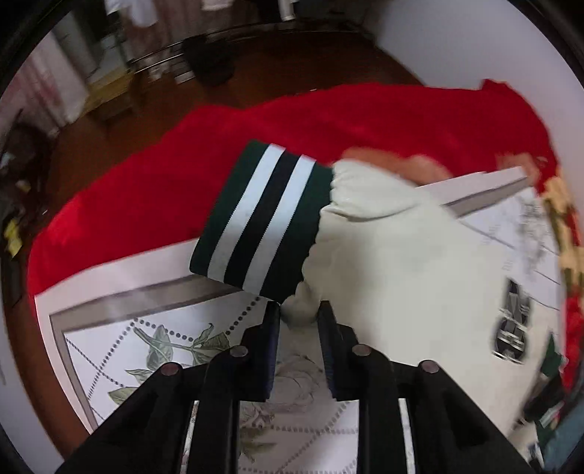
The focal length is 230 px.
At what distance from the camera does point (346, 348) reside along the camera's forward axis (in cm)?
7.6

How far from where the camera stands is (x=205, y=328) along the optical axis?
0.361 ft

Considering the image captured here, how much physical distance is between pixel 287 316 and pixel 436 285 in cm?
9.8

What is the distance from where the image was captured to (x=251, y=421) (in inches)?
3.79

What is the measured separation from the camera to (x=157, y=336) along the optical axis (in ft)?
0.343

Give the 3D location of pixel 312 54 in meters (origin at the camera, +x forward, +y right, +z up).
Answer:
(0.846, 0.095, 0.900)

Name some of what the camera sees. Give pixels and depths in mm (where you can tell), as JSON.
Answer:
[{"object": "cuff", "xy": [258, 218], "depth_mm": 124}, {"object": "red blanket", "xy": [162, 188]}]

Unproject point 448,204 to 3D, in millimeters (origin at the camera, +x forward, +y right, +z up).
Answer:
(149, 124, 27)

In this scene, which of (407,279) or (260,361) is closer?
(260,361)

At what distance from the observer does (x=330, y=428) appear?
3.88 inches

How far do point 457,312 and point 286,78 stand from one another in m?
0.969

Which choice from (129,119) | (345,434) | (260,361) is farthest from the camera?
(129,119)

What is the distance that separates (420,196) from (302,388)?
5.71 inches

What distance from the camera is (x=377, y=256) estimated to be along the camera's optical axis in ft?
0.404

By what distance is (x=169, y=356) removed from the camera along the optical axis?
0.102m

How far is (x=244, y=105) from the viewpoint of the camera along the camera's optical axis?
0.712m

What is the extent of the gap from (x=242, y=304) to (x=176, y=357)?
0.051 metres

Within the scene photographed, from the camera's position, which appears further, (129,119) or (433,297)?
(129,119)
